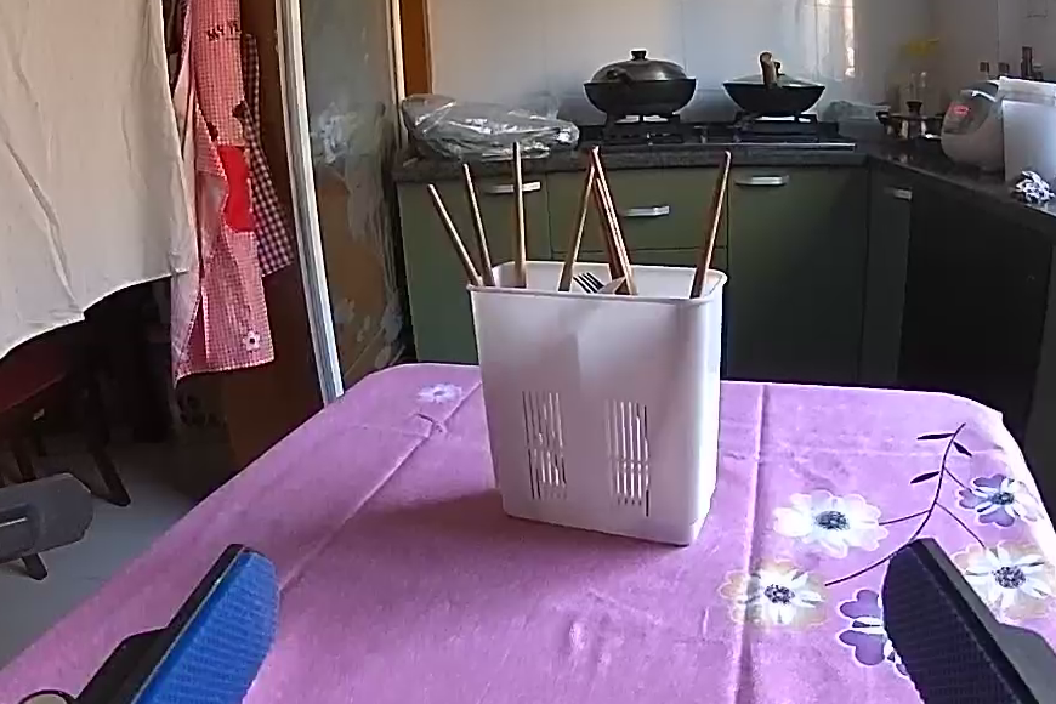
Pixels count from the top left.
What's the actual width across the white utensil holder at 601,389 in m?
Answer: 0.141 metres
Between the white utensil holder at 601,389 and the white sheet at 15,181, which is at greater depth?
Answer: the white sheet
